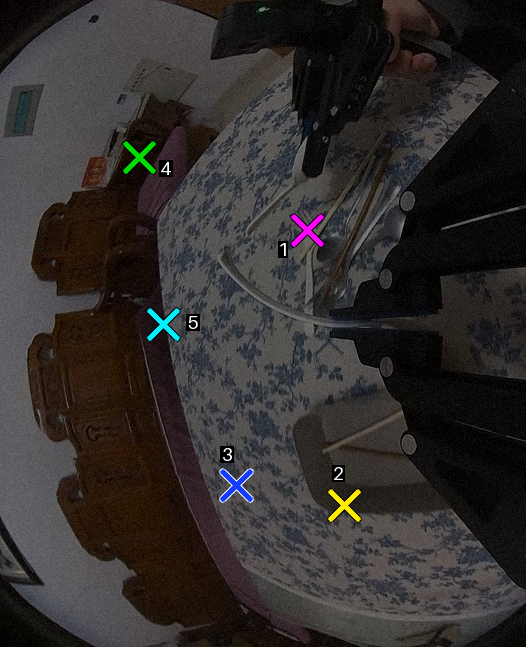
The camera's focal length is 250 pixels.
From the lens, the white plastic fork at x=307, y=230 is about 289 mm away.
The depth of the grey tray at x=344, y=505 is 215 mm.
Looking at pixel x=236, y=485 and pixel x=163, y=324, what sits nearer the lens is pixel x=236, y=485.
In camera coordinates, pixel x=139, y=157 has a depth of 999 mm.
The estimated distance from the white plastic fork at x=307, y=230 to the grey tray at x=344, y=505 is 327 mm.
